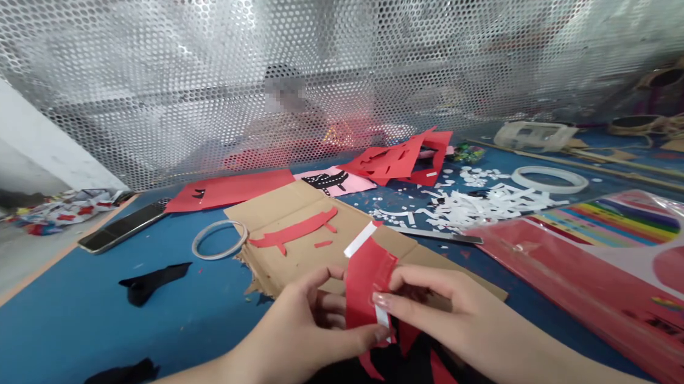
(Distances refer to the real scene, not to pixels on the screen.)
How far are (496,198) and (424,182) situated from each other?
0.112m

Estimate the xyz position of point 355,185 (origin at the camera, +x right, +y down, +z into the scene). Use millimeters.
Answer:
(27, -20, 421)

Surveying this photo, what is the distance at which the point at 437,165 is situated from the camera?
41.2 cm

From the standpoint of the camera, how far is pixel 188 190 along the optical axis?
0.426m

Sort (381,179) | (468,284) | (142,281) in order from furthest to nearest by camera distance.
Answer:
1. (381,179)
2. (142,281)
3. (468,284)

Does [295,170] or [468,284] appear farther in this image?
[295,170]

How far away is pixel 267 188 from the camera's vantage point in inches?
16.60

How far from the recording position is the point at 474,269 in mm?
255

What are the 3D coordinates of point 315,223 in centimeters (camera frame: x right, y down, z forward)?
(-4.5, 6.9, 31.7)

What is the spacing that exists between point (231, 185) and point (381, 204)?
0.357 meters

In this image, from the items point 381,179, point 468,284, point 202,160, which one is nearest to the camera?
point 468,284

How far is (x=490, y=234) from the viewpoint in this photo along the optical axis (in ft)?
0.951

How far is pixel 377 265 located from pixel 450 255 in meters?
0.151

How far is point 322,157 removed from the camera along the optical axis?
21.54 inches

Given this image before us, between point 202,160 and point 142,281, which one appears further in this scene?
point 202,160

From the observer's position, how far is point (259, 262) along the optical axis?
0.838 ft

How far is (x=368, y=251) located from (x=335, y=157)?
432mm

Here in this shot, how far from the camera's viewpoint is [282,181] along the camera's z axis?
1.479 ft

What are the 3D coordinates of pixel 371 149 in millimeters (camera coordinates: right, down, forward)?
(78, -155, 531)

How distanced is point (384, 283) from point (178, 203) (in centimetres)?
45.2

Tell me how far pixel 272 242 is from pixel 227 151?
384 millimetres

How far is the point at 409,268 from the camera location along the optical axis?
165 mm
